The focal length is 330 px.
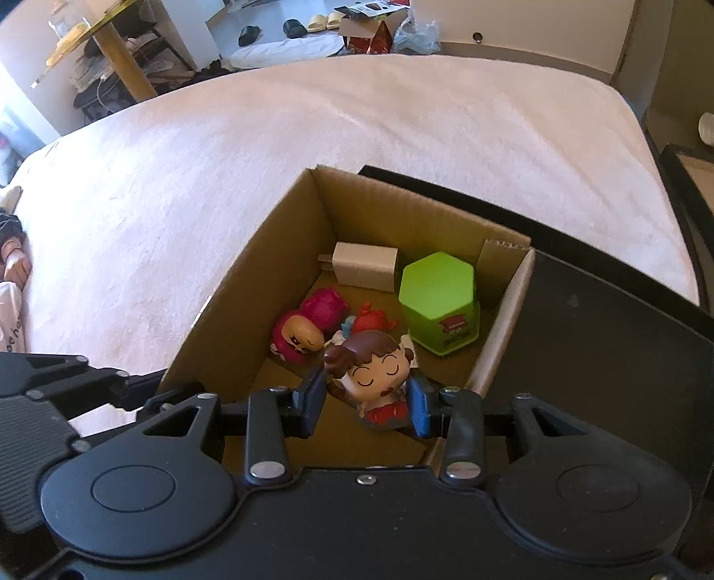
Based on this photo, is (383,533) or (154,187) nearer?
(383,533)

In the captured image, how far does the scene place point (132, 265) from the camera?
315 millimetres

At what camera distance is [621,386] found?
0.19 m

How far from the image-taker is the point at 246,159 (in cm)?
35.0

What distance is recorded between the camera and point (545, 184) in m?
0.27

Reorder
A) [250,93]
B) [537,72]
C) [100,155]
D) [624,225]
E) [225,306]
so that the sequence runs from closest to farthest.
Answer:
[225,306]
[624,225]
[537,72]
[250,93]
[100,155]

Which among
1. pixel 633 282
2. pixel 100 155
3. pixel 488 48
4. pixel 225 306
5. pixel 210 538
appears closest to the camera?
pixel 210 538

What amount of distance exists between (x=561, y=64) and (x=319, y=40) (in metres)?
1.07

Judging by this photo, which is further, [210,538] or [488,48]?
[488,48]

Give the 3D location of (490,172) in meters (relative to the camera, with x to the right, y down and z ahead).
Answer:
(0.119, -0.119, 0.289)

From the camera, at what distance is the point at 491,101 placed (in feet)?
1.07

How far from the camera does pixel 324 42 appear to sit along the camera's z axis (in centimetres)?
118.5

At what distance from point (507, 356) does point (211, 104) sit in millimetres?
533

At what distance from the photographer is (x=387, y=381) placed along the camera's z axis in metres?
0.12

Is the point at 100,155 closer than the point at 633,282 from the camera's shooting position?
No

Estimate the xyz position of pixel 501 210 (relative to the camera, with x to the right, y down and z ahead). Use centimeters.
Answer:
(10.6, -6.7, 24.0)

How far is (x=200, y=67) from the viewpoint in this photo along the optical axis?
1.20 metres

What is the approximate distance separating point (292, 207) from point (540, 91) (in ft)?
1.18

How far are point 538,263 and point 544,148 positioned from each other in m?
0.14

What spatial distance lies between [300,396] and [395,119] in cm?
33.5

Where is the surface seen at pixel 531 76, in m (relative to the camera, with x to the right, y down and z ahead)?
(0.223, -0.295, 0.336)

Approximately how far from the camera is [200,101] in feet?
1.44

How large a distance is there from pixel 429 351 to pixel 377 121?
26.6 centimetres
